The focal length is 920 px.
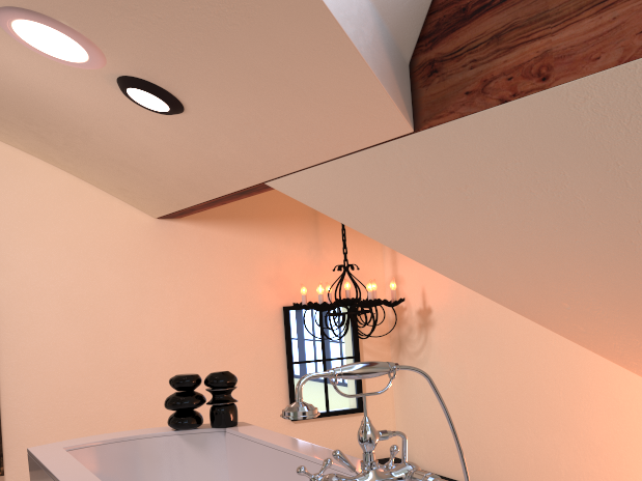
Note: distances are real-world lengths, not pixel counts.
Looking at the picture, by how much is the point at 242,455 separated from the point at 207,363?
5.52 ft

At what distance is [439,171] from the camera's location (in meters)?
2.52

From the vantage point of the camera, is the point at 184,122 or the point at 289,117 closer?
the point at 289,117

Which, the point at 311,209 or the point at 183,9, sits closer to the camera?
the point at 183,9

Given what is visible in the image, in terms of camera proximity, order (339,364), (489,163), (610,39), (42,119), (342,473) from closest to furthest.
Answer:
1. (610,39)
2. (489,163)
3. (342,473)
4. (42,119)
5. (339,364)

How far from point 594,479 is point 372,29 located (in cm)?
242

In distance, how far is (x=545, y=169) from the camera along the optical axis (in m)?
2.18

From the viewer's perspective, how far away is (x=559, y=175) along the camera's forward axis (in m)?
2.16

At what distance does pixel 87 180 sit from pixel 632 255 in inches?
123

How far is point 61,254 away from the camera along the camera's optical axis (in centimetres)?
458

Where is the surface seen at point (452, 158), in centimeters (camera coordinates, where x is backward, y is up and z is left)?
(-243, 22, -35)

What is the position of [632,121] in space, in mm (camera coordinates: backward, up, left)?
(-1873, 239, -627)

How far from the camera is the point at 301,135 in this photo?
112 inches

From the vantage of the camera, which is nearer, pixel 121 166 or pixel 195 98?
pixel 195 98

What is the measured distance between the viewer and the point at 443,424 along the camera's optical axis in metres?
4.88

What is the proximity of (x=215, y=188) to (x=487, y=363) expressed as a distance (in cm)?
165

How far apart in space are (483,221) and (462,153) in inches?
9.5

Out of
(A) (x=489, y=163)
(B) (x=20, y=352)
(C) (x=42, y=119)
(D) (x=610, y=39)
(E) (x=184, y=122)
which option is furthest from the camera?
(B) (x=20, y=352)

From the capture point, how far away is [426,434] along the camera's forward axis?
504cm

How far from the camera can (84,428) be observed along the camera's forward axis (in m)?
4.57

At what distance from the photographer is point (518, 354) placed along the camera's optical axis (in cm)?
428

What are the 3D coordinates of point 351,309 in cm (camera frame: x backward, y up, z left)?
(-484, -36, -16)

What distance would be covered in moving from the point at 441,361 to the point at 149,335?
154 cm
